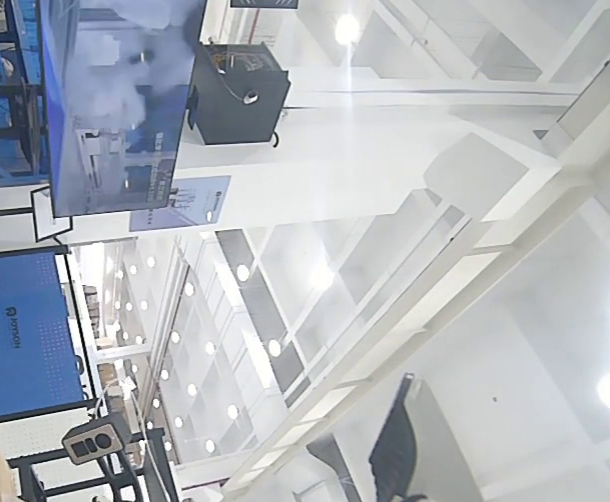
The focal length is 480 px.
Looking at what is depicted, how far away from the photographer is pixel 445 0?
5145 millimetres

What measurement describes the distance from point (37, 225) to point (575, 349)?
5.299 meters

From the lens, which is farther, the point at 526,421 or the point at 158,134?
the point at 526,421

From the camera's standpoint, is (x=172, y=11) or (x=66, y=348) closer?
(x=172, y=11)

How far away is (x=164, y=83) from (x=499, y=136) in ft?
10.814

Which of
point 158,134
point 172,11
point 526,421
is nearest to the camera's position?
point 172,11

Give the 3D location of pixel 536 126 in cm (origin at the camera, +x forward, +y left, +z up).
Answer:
(521.4, -201.2, 106.7)

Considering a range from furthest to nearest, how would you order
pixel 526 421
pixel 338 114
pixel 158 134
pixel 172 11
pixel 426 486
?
1. pixel 526 421
2. pixel 338 114
3. pixel 158 134
4. pixel 172 11
5. pixel 426 486

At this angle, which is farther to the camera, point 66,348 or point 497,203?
point 497,203

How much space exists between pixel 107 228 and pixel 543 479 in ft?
16.558

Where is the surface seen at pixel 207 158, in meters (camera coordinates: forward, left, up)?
(4.058, 0.779, 0.754)

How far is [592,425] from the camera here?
523.3cm

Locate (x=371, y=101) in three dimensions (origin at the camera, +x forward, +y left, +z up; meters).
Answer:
(4.723, -0.523, 1.247)

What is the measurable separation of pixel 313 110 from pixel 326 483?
4.401 m

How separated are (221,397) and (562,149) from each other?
4.398 metres

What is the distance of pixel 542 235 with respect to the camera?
5731 millimetres

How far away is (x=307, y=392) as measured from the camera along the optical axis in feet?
19.570

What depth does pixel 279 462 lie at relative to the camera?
630.3 cm

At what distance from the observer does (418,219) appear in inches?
224.29

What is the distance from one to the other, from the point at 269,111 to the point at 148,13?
72.89 inches

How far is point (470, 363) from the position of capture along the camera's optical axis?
6.059m

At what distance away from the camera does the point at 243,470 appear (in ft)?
18.989

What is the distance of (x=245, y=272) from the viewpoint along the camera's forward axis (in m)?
6.190
